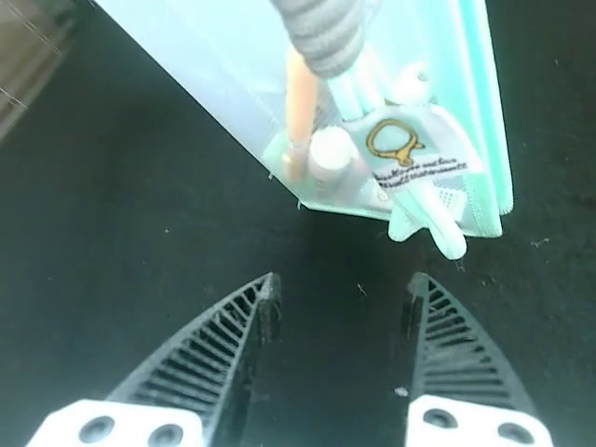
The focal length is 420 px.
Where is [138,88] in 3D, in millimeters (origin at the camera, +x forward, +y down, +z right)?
(449, -144, -180)

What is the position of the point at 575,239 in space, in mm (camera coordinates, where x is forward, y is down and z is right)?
(203, 8, 129)

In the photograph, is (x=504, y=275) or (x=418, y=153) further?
(x=504, y=275)

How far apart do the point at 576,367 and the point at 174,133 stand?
0.343m

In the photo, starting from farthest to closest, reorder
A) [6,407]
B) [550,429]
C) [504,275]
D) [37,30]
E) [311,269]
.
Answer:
[37,30] → [6,407] → [311,269] → [504,275] → [550,429]

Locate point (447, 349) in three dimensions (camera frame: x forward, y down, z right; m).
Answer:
(0.097, 0.029, 0.032)

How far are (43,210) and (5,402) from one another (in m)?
0.183

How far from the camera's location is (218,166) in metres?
0.338

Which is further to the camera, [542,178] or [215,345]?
[542,178]

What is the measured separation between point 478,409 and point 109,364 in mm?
280

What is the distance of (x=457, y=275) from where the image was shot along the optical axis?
0.722 feet

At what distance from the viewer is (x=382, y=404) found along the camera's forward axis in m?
0.209

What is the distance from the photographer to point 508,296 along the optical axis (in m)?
0.205

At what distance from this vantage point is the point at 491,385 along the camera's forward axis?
3.39 inches

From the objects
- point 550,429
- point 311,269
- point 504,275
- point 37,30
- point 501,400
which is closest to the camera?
point 501,400

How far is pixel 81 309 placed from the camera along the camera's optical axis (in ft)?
1.078

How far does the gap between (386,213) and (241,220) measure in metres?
0.109

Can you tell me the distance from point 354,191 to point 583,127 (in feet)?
0.415

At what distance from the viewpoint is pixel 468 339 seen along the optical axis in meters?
0.100

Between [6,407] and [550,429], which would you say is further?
[6,407]

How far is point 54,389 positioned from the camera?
0.302m

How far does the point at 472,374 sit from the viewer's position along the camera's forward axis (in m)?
0.089

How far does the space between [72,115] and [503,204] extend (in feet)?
1.565
